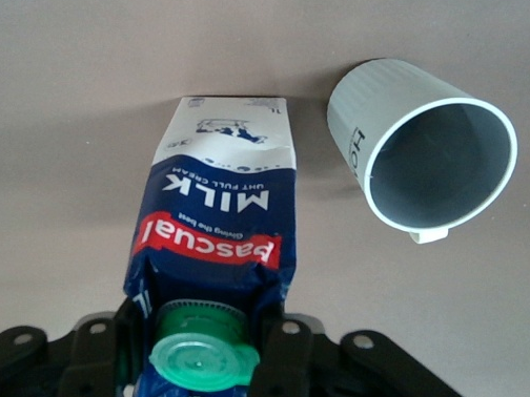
What is the longest dimension of the cup at x=429, y=151, in cm? Answer in JSON. -> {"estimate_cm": 11.6}
check: width of the cup at x=429, y=151 < 5 cm? Answer in JSON. -> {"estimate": false}
Distance of the cup at x=429, y=151 from the lens, in cm? Answer in JSON. -> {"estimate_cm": 26.8}
